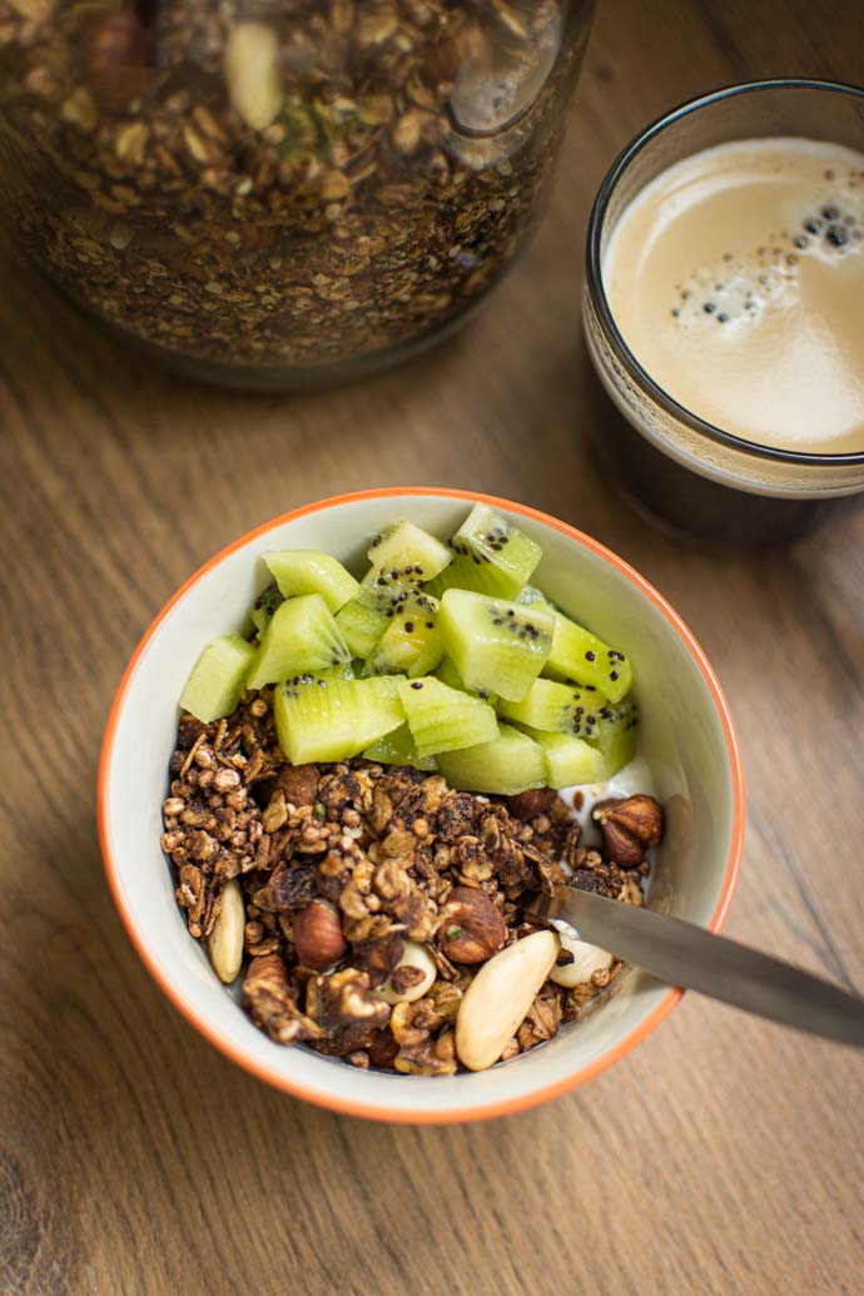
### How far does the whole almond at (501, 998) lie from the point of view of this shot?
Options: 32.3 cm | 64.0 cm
32.3 cm

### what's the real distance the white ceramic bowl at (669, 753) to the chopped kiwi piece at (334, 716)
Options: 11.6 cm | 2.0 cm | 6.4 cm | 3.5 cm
6.4 cm

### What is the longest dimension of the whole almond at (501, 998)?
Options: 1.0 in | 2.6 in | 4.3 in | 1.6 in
1.0 in

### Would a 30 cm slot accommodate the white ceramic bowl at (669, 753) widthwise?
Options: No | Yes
Yes

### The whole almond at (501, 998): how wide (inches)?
0.4 in

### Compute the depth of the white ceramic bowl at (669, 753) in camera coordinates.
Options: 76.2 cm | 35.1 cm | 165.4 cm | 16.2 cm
35.1 cm

